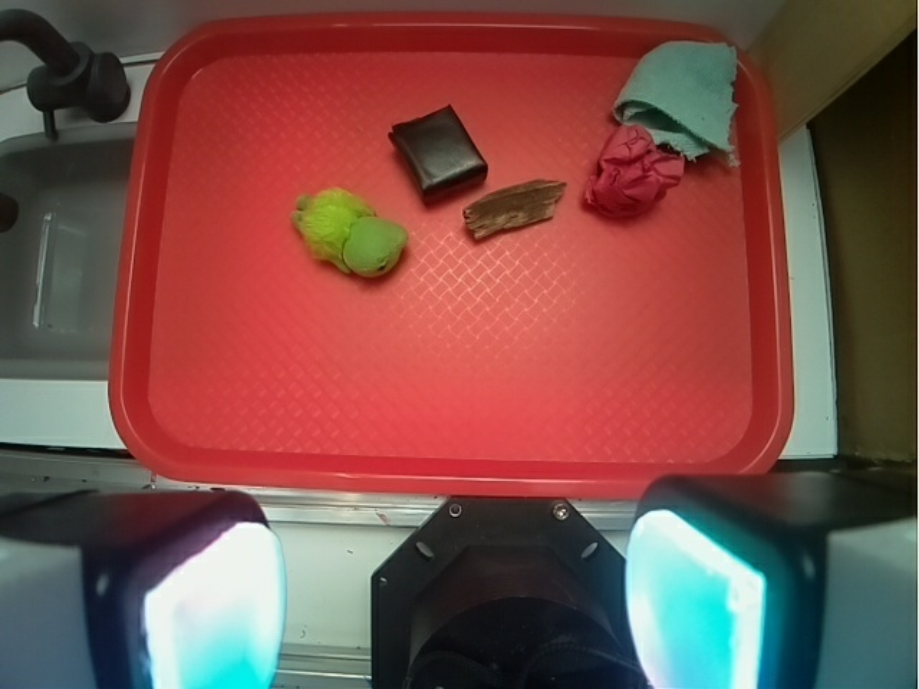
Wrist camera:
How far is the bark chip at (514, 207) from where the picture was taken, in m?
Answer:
About 0.292 m.
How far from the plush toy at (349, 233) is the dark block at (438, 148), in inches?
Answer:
Looks like 2.9 in.
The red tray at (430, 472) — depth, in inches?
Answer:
Roughly 10.8 in from the viewpoint.
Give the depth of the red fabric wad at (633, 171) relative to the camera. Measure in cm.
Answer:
About 27.0 cm from the camera.
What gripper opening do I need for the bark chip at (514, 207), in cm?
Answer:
I'd say 2.5 cm.
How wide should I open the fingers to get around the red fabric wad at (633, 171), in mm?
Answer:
It's about 44 mm across.
